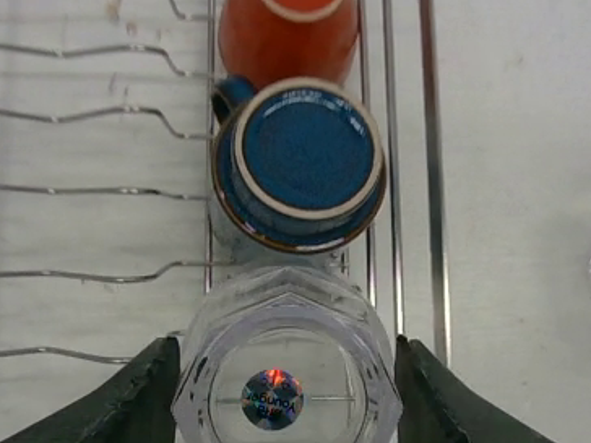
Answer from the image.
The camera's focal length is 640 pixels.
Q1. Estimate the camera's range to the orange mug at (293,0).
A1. about 255 mm

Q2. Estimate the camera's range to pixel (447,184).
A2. about 328 mm

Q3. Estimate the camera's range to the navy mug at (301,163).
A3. about 213 mm

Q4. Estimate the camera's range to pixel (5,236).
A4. about 306 mm

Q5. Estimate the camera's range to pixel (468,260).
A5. about 318 mm

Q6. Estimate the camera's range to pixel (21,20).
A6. about 336 mm

